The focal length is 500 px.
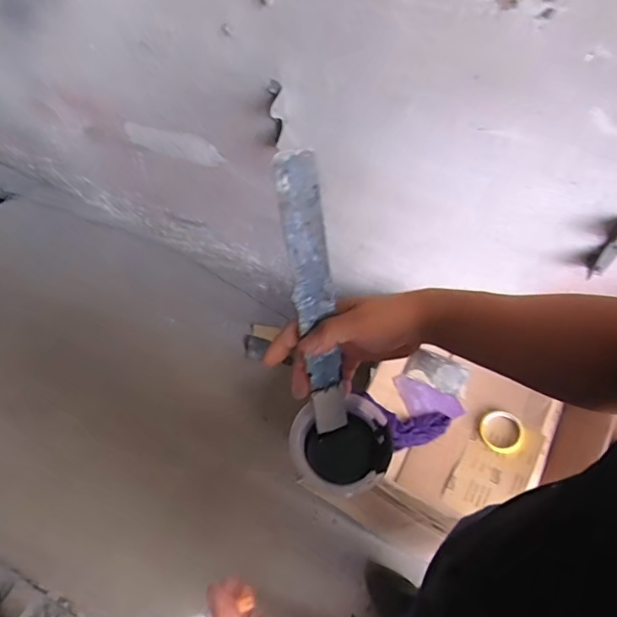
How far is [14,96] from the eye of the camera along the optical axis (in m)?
1.524

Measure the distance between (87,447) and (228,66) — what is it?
1.030 m

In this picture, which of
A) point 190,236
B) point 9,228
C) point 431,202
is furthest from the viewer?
point 9,228

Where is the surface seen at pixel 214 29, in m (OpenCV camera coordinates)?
(-0.174, -0.521, 0.937)

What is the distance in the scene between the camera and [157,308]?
5.505 feet

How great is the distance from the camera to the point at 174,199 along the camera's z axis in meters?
1.551

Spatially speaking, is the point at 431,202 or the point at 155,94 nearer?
the point at 431,202

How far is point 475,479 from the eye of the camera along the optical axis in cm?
106.7

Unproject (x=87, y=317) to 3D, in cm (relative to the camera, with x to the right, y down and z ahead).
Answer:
(-69.2, 2.8, 161.1)

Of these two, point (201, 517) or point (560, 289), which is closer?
point (560, 289)

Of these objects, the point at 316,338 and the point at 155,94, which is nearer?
the point at 316,338

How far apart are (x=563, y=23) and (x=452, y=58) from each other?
0.539 ft

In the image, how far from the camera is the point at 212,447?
4.868ft

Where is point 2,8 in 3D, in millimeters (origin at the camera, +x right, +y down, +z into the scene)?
(-729, -716, 1219)

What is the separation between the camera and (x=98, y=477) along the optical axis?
4.403 ft

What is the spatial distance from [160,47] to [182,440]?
1.017 meters

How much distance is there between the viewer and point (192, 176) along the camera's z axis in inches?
54.81

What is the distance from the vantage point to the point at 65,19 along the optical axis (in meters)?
1.140

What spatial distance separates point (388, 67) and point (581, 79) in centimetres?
30.5

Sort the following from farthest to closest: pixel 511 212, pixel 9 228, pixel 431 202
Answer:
pixel 9 228 → pixel 431 202 → pixel 511 212

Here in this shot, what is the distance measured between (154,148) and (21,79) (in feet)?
1.456

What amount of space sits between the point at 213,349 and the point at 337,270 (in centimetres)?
52.8

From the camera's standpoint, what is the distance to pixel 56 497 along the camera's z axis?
1.340 m
